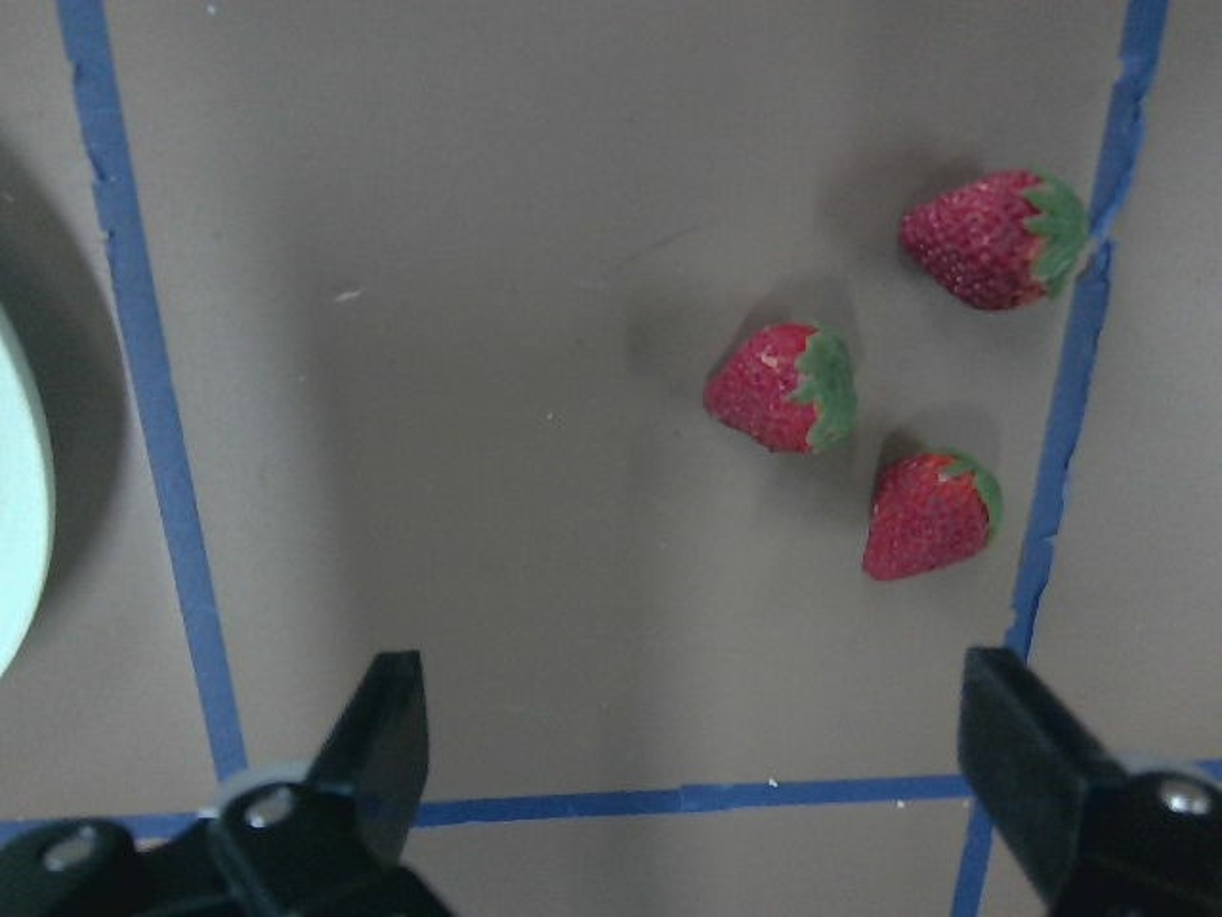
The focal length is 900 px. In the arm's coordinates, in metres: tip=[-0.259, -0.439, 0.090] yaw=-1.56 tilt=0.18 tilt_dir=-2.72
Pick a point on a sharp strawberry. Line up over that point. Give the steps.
Sharp strawberry: pixel (936, 516)
Going straight down, the gripper lands at: (651, 484)
Gap right in the picture ≈ 0.068 m
Gap up in the picture ≈ -0.001 m
Picture right, in the arm's axes = (cos(yaw), sin(yaw)) = (cos(-1.56), sin(-1.56)) = (0.011, -1.000)
Picture up, in the arm's axes = (-sin(yaw), cos(yaw)) = (1.000, 0.011)
Move = gap right · picture right + gap up · picture up = 0.068 · (0.011, -1.000) + (-0.001) · (1.000, 0.011) = (0.000, -0.068) m
Goal = tip + move = (-0.259, -0.439) + (0.000, -0.068) = (-0.259, -0.507) m
Length of the move = √(0.000² + (-0.068)²) = 0.068 m
Lined up already (within 0.02 m)? 0.068 ≥ 0.02, so no
